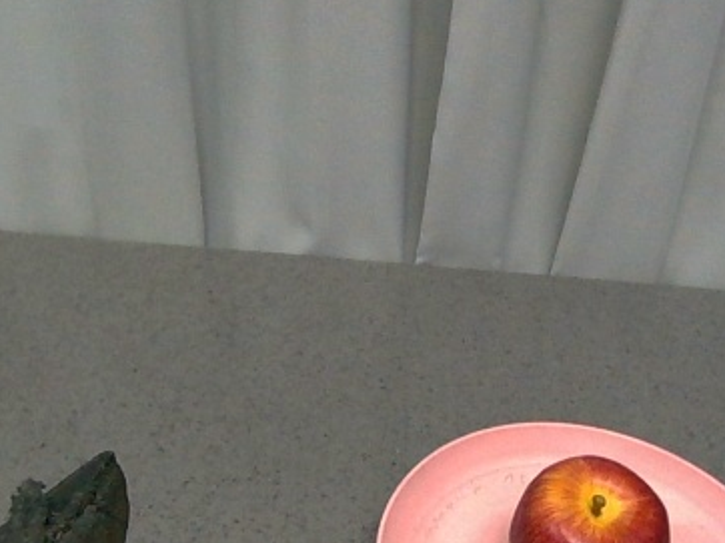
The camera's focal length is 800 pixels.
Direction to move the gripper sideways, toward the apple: right.
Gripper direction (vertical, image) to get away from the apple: up.
